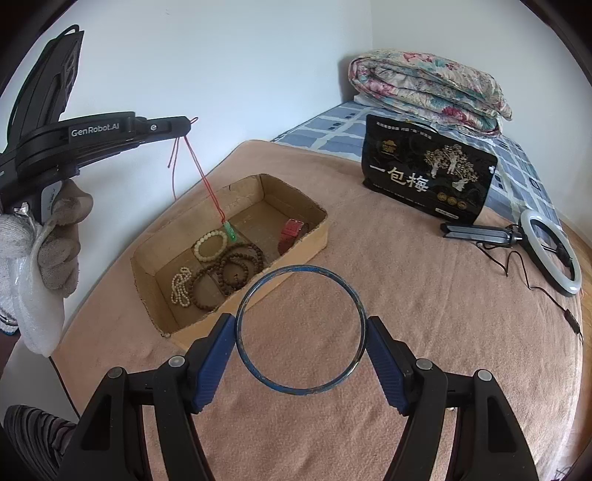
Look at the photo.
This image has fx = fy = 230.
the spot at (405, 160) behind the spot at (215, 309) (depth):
114 millimeters
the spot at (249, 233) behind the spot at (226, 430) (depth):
168 millimeters
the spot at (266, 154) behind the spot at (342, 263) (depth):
207 millimeters
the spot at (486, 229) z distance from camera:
303 millimeters
